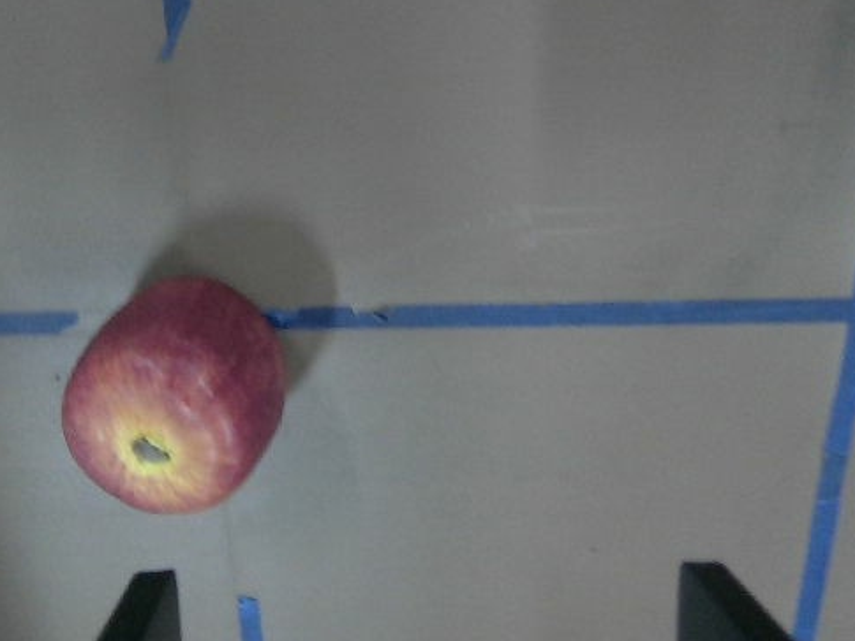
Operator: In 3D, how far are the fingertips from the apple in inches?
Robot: About 5.1 inches.
